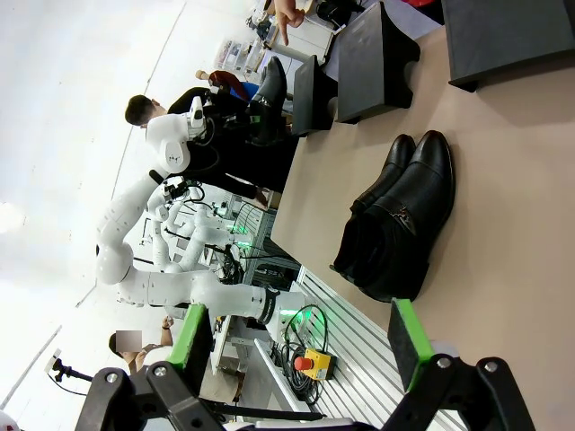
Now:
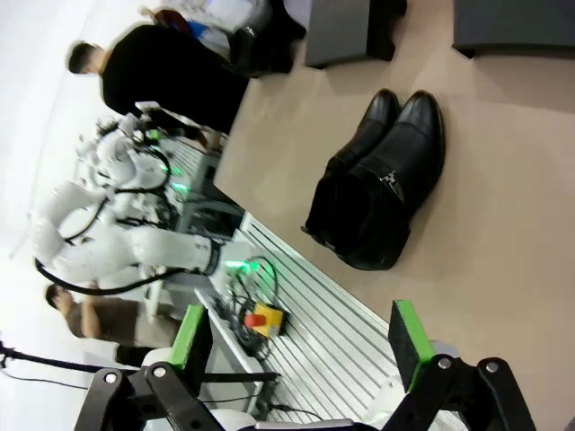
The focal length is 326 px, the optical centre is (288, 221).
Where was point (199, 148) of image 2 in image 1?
[260, 207]
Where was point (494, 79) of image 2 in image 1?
[494, 107]
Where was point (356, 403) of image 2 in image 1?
out of view
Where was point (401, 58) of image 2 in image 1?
[417, 104]
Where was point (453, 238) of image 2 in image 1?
[466, 266]
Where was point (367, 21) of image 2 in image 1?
[383, 72]
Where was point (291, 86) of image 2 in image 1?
[332, 142]
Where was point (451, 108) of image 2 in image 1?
[460, 142]
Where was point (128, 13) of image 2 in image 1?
[187, 79]
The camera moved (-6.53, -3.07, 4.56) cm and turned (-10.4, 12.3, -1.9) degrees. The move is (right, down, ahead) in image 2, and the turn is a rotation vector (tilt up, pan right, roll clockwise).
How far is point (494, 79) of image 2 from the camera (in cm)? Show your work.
Match in image 1: (494, 107)
Lens distortion: too large to triangulate
Depth by eye ≈ 34.9 cm
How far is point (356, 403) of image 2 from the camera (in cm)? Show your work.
Match in image 1: out of view, so can't triangulate
Depth by eye ≈ 59.2 cm
